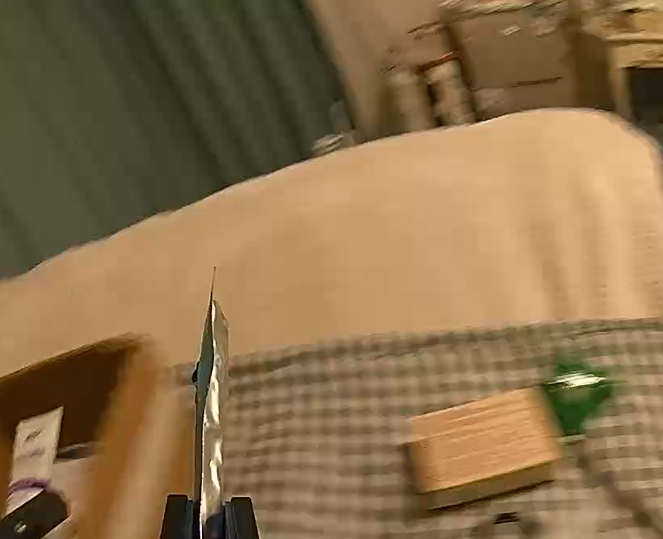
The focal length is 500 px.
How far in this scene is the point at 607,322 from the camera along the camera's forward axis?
1.263 feet

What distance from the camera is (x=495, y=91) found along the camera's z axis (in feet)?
5.60

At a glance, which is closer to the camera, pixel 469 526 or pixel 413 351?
pixel 469 526

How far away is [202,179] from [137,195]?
581 millimetres

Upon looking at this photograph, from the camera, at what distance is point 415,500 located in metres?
0.33

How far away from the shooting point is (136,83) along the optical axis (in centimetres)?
200.5

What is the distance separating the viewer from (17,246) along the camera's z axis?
1.16m

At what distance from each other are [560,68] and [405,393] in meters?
1.75

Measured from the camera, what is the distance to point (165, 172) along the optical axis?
205.4cm

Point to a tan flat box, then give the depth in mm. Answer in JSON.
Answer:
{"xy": [482, 450], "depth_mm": 320}

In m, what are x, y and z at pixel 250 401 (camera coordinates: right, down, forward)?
(-0.075, 0.123, 0.448)

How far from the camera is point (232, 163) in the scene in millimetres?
2292

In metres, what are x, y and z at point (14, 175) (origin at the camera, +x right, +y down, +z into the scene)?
(-0.874, -0.316, 1.201)

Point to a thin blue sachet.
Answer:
(212,406)

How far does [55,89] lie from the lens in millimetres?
1455

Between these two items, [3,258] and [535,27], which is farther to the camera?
[535,27]

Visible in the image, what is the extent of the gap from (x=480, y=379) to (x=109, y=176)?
1.61 m

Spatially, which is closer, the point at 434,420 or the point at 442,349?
the point at 434,420

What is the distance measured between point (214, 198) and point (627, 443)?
2.101ft

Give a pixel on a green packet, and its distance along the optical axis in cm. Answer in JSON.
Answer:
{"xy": [576, 394], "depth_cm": 34.2}
